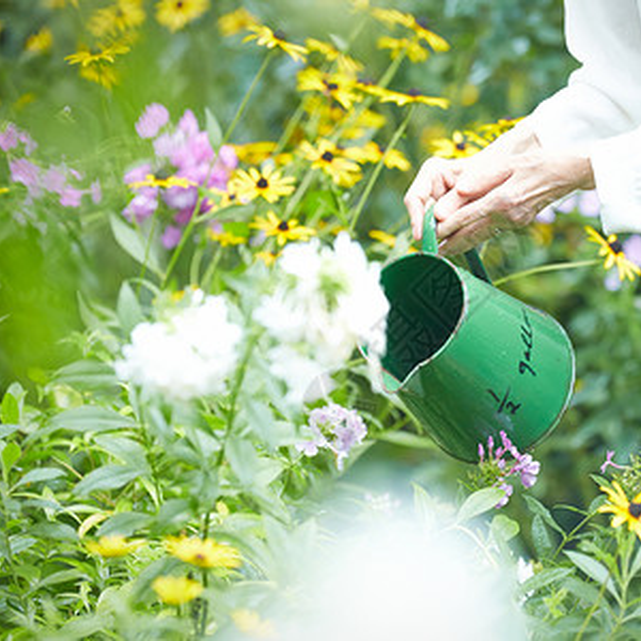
Q1. Quick check: width of the green watering can?
A1. roughly 0.12 metres

Q2. Can you tell how far the green watering can is from the camera?
A2. roughly 1.27 metres

